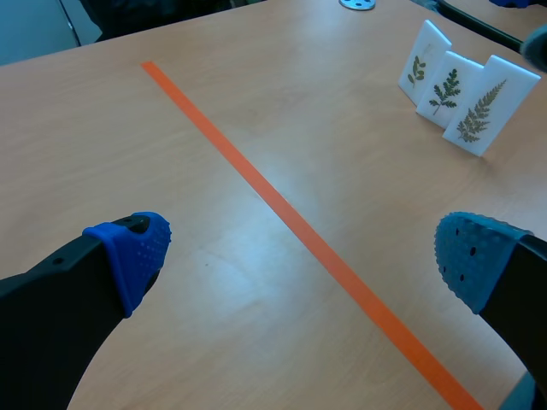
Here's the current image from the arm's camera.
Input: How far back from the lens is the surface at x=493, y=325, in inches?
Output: 3.4 inches
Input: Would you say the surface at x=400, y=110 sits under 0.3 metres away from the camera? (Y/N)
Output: N
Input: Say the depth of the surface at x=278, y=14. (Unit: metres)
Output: 0.605 metres
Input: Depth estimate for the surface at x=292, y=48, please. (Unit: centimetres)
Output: 54.4 centimetres
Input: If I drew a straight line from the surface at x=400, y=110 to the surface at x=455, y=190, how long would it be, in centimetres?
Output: 14.6 centimetres
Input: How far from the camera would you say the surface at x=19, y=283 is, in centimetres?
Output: 6.3 centimetres
